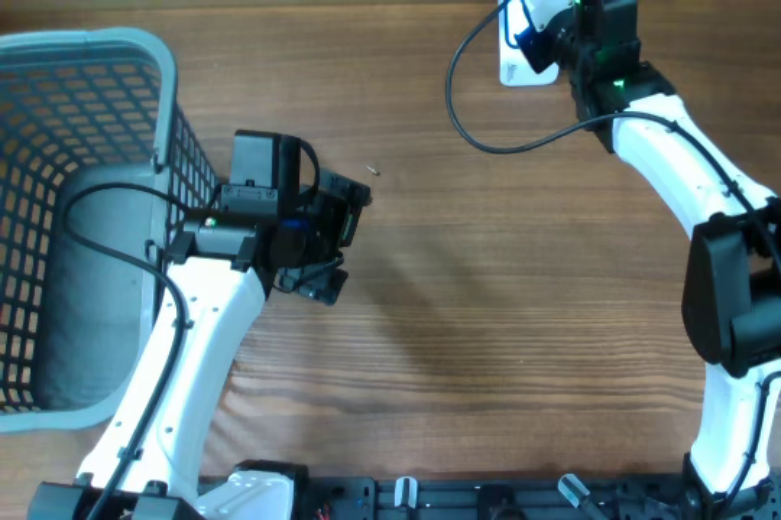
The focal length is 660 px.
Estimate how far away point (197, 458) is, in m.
0.451
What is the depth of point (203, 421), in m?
0.461
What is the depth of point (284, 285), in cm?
73.8
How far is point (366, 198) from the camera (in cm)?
70.6
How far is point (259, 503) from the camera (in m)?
0.609
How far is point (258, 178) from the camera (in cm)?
57.6
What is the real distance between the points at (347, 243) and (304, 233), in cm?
7.3
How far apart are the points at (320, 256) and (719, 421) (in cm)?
41.8
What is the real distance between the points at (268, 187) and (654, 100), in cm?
36.6
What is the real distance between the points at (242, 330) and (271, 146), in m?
0.164
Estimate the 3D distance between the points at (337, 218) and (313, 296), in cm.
9.9
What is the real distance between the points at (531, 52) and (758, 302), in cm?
40.8
